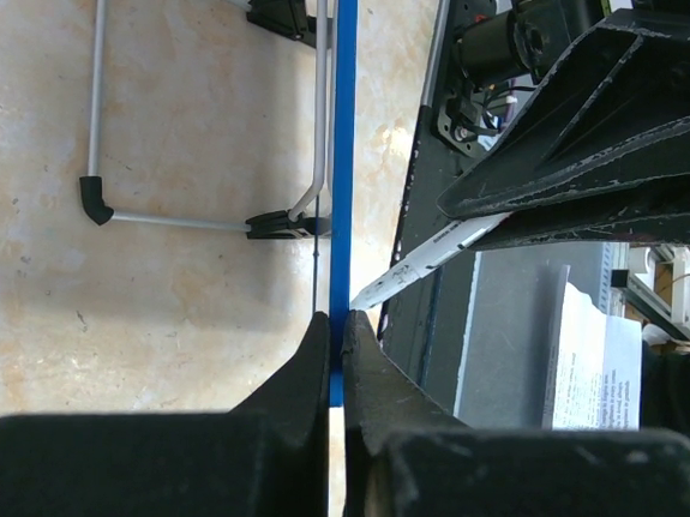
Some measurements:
The spot at pixel (340, 242) is at a depth of 15 cm.
The range from the camera to the spot at pixel (678, 206) is 15 cm.
The scene depth at the spot at pixel (501, 142) is 18 cm.
Comparing how far the spot at pixel (27, 23) and the spot at pixel (371, 217) are from the camera, the nearer is the spot at pixel (27, 23).
From where the picture was taken, the spot at pixel (199, 163) is about 32 cm away.
The spot at pixel (463, 281) has a depth from the camera of 52 cm.
